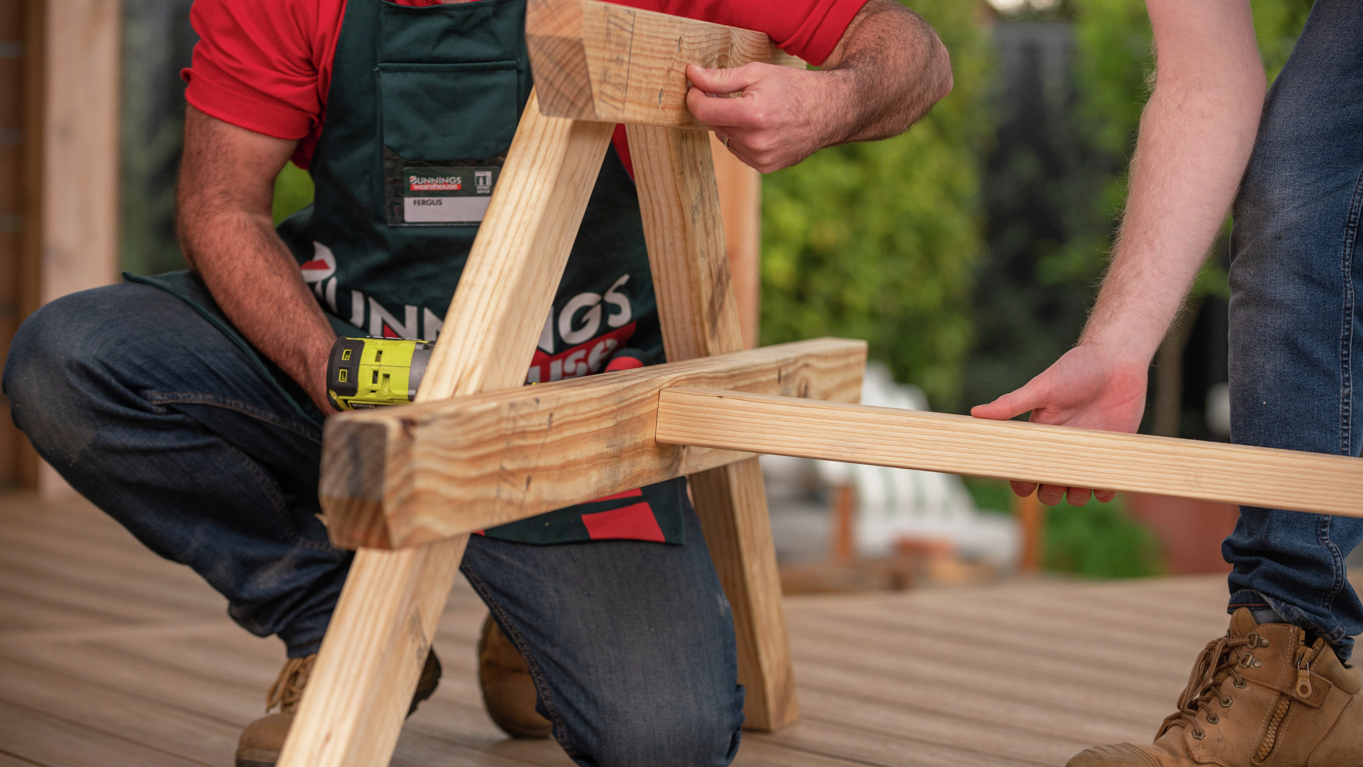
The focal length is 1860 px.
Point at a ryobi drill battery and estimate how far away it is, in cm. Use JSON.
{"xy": [375, 371], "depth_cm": 175.8}
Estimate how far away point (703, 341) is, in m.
1.918
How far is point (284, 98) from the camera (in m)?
1.985
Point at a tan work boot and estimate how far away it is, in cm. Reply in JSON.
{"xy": [507, 686], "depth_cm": 210.2}
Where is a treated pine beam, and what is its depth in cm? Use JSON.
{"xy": [716, 334], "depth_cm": 193.6}
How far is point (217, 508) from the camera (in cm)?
197.2
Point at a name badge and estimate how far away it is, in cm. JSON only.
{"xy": [447, 194], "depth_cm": 200.0}
